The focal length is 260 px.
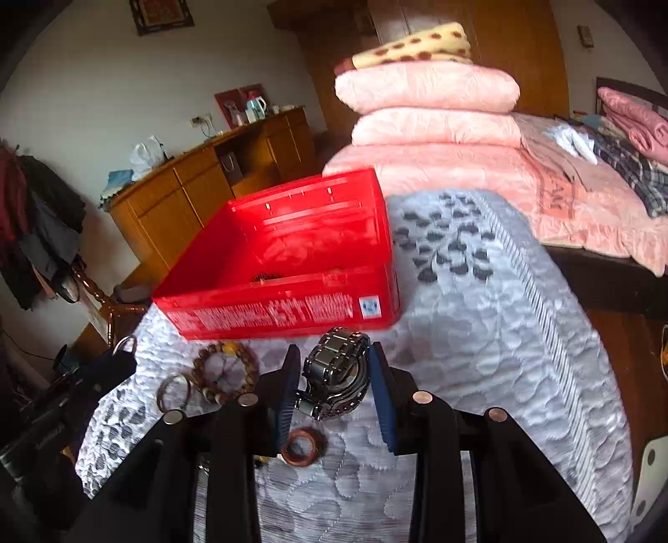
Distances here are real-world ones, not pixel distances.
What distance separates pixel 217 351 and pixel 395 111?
2.930 feet

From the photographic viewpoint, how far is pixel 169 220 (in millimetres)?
1337

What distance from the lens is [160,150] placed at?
1257 mm

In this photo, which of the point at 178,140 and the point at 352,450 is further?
the point at 178,140

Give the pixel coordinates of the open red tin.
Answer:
(284, 267)

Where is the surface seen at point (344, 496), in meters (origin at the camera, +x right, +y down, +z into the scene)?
(0.006, 0.134, 0.122)

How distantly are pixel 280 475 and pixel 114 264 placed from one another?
199.1 centimetres

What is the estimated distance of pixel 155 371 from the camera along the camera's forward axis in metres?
0.238

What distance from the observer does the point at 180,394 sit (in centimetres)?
20.7

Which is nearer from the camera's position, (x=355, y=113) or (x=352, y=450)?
(x=352, y=450)

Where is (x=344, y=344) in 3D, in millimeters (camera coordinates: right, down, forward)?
(4, 26, 109)

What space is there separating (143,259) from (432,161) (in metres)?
1.833

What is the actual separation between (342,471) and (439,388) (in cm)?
8.8

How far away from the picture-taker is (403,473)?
0.408 feet

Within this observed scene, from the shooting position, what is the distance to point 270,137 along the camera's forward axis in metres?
2.028

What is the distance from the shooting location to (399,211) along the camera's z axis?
35.3 cm

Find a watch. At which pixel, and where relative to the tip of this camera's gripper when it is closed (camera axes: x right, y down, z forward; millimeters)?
(336, 372), offset (0, -1, -29)

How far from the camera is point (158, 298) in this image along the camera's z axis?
22.1 cm

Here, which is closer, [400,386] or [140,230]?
[400,386]
